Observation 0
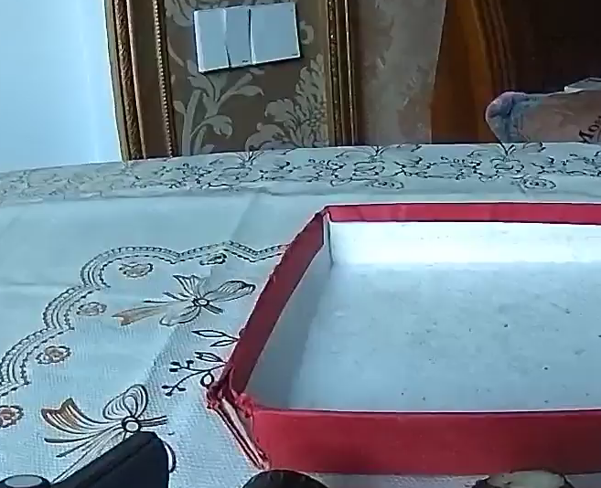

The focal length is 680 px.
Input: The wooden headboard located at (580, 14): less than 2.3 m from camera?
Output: yes
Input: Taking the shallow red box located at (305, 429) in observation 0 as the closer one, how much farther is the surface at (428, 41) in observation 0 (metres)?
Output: Close to 1.078 m.
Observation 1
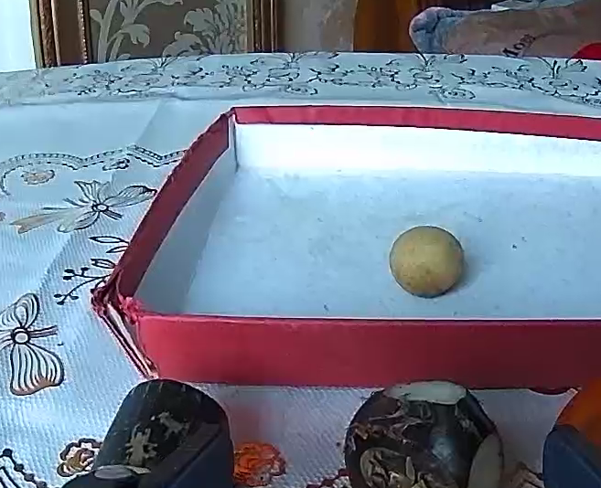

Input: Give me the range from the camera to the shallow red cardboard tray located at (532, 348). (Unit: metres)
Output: I'd say 0.204 m.
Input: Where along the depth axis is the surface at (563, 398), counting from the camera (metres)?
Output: Estimated at 0.213 m.
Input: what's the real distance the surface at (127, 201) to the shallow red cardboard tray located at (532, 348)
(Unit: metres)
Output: About 0.234 m, straight-line.
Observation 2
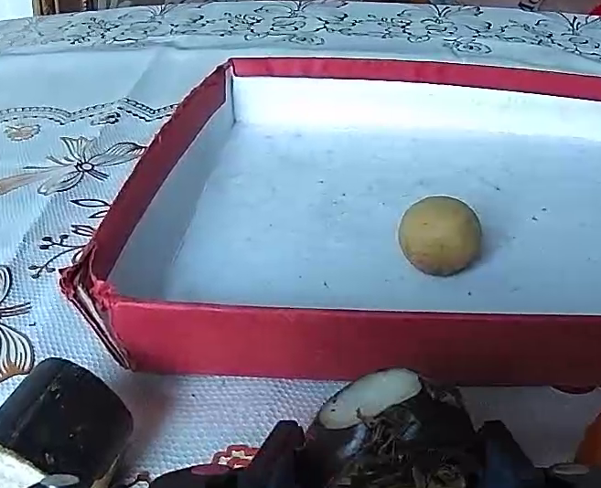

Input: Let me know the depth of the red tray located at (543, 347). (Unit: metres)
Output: Somewhere near 0.177 m.
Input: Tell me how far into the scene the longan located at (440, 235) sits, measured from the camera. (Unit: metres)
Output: That's 0.227 m.
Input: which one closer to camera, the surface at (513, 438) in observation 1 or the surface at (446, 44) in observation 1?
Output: The surface at (513, 438) in observation 1 is closer.
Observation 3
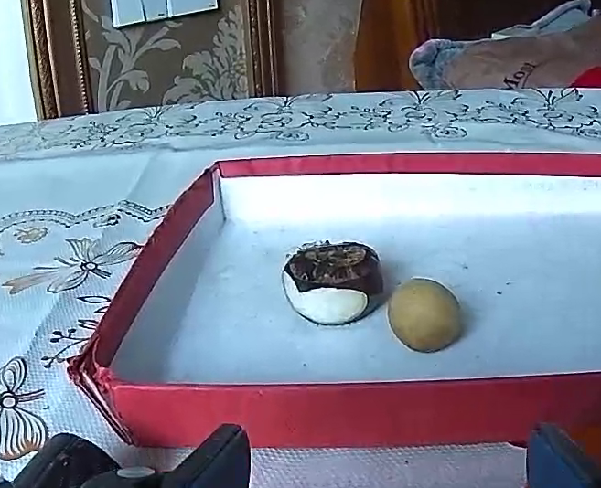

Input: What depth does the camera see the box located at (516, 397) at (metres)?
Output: Maybe 0.198 m.
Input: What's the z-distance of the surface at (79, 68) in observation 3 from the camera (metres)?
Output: Estimated at 0.893 m.
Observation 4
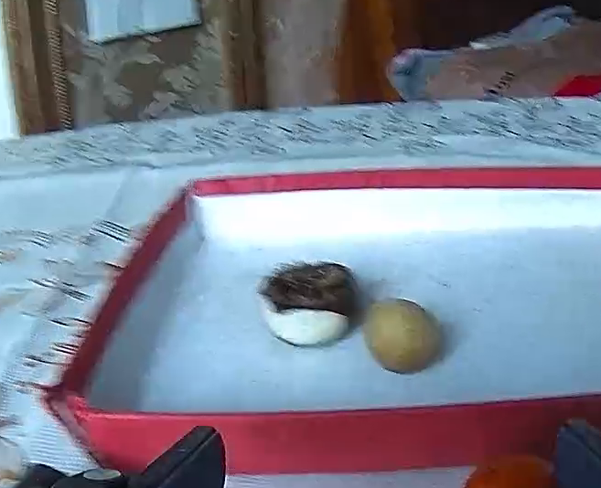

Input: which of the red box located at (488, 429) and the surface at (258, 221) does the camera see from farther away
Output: The farther one is the surface at (258, 221).
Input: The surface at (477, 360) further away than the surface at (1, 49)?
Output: no
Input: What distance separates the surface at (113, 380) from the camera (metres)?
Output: I'd say 0.247 m.
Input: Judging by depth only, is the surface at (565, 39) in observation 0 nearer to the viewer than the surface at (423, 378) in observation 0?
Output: no
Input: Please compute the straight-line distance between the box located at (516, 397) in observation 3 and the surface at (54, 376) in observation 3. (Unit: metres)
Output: Straight line: 0.181 m.
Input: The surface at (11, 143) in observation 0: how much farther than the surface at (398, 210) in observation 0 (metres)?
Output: Around 0.501 m deeper.
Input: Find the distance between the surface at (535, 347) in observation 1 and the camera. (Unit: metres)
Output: The depth is 0.203 m.
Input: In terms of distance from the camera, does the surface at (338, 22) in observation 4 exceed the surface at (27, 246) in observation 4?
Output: yes
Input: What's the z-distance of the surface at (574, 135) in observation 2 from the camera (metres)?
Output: That's 0.336 m.
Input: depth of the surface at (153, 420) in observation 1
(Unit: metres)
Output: It's about 0.164 m away.
